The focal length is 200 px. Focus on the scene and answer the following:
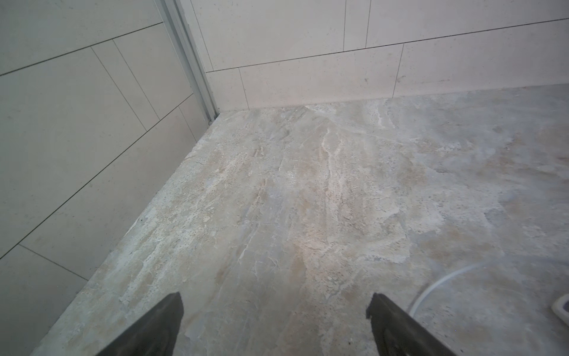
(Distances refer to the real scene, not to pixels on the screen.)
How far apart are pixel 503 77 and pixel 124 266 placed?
623 millimetres

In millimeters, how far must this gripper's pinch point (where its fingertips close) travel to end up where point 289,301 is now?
82

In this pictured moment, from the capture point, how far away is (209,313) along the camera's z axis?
6.73 inches

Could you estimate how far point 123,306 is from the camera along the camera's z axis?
7.48 inches

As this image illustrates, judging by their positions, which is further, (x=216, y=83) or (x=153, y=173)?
(x=216, y=83)

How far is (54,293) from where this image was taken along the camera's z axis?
0.240 m

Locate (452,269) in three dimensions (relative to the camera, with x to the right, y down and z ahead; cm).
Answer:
(14.3, 6.0, 16.0)

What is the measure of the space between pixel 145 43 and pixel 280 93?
0.259 metres

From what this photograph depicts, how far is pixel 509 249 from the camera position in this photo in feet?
0.533

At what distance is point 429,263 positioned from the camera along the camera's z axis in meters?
0.166

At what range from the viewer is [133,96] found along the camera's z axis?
0.333 metres

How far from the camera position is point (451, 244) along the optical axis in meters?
0.174

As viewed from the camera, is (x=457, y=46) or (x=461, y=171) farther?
(x=457, y=46)

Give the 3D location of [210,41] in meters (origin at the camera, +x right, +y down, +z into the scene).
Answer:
(-0.134, -0.282, 0.410)

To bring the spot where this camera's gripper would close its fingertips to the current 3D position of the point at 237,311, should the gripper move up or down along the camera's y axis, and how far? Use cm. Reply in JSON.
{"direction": "down", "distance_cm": 4.6}

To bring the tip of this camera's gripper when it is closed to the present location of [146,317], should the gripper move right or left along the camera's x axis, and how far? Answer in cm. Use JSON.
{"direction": "left", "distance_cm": 4.7}

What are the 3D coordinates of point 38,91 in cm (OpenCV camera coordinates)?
(-27.2, -10.6, 22.8)

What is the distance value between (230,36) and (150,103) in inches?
7.75

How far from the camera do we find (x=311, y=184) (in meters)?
0.254

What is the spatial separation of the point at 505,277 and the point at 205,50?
21.24 inches

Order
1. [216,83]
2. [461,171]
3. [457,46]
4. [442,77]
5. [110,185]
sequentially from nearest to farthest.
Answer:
[461,171] < [110,185] < [457,46] < [442,77] < [216,83]

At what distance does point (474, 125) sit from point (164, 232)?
429 mm

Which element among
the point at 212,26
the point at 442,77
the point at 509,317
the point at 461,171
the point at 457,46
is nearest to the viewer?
the point at 509,317

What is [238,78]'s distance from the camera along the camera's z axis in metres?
0.444

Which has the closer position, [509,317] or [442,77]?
[509,317]

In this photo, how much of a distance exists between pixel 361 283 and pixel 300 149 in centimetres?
19.7

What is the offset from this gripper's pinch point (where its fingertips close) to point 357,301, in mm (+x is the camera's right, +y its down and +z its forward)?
(66, 32, 63)
